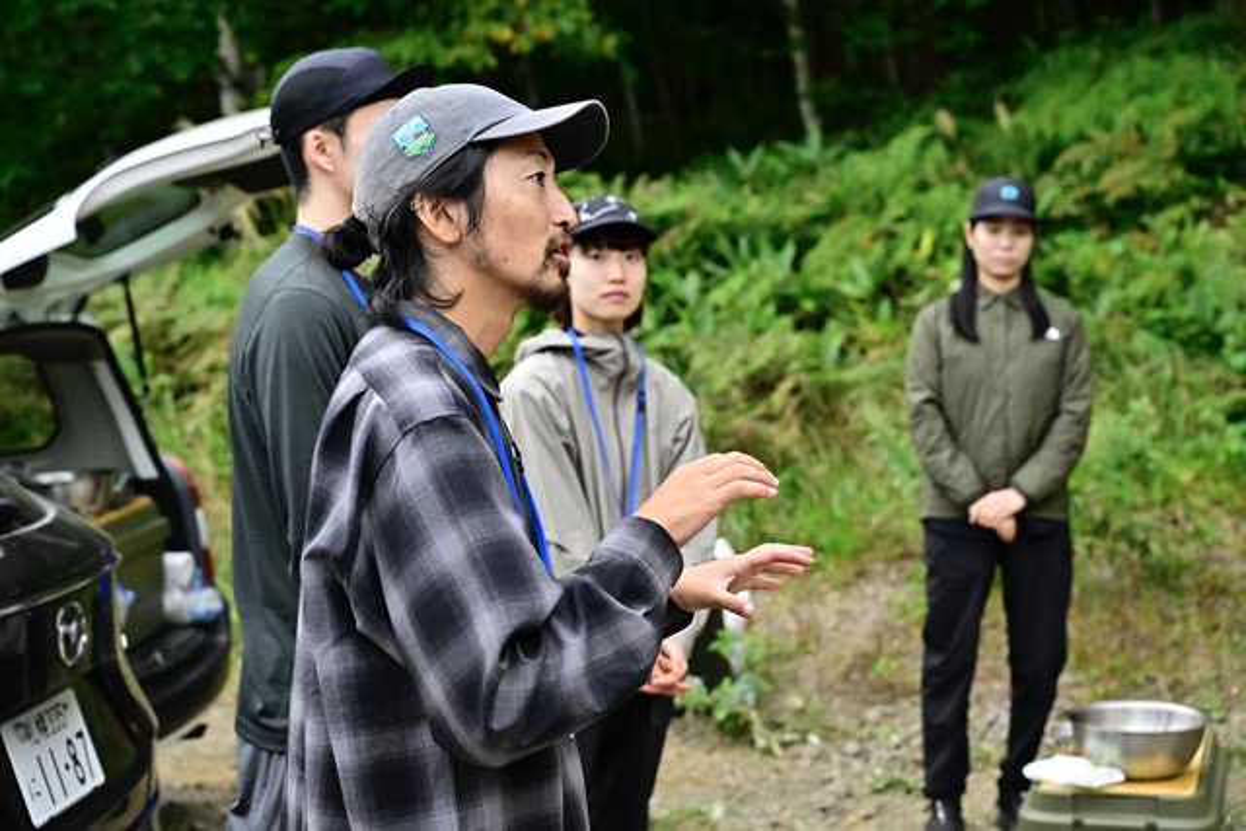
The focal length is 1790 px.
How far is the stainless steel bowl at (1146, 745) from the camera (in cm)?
503.1
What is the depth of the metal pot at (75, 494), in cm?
622.3
